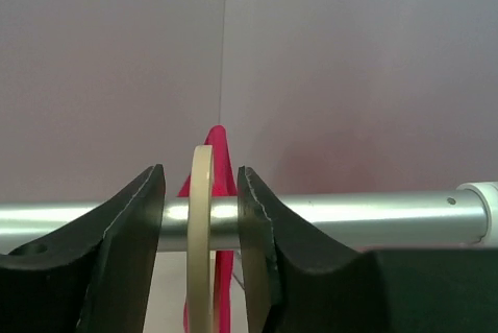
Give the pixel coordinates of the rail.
x=363, y=219
